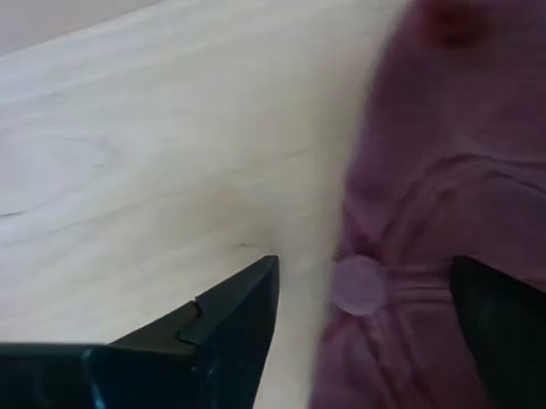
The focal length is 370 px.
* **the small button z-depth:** 10.2cm
